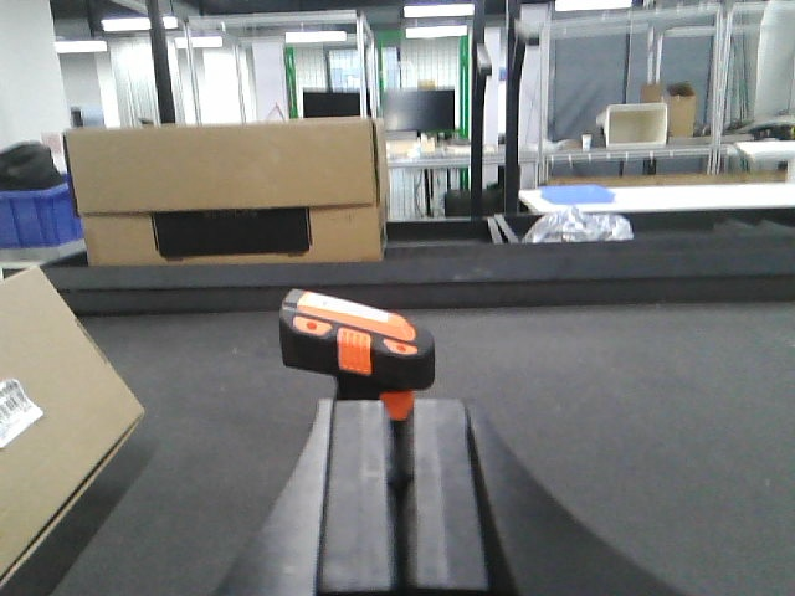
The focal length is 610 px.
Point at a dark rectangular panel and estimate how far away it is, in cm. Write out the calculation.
Position in the image: (232, 232)
Edge pixels: (154, 235), (308, 229)
Apparent span = √((308 − 154)² + (235 − 229)²) = 154 px
True span ≈ 25.0 cm
Depth = focal length × true span ÷ apparent span = 610 × 25.0 ÷ 154 = 99.0 cm
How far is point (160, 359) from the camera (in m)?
0.81
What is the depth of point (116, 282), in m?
0.99
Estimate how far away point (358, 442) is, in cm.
9.7
